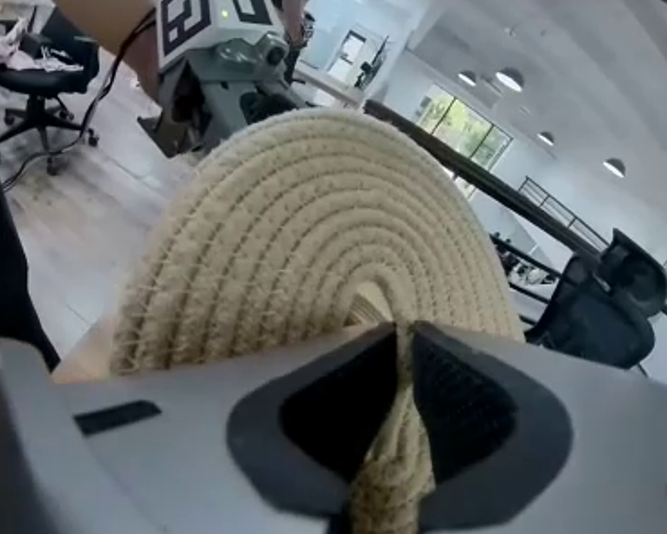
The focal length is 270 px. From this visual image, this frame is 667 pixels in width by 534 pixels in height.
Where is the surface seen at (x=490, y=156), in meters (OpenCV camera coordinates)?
(3.847, -2.626, 5.590)

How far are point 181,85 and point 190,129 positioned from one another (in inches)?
1.39

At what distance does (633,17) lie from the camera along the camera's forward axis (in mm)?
1018

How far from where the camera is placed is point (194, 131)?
0.627 ft

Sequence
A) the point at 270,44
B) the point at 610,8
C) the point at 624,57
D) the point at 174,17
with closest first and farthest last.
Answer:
the point at 174,17, the point at 270,44, the point at 610,8, the point at 624,57

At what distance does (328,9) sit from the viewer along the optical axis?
12.155ft

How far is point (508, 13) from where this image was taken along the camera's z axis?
2.70 metres

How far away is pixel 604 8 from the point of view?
124.5cm

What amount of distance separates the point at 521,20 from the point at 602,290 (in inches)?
204.24

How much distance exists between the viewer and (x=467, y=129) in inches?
212.89

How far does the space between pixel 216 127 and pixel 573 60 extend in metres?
5.96

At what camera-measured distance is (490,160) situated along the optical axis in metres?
5.63

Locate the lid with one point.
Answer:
[304,232]

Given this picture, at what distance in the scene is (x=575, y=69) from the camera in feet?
9.33

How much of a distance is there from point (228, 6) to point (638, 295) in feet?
3.61

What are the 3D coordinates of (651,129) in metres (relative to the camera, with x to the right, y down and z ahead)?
(6.105, -2.290, 2.556)

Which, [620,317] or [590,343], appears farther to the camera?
[590,343]

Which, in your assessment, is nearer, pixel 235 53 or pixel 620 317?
pixel 235 53
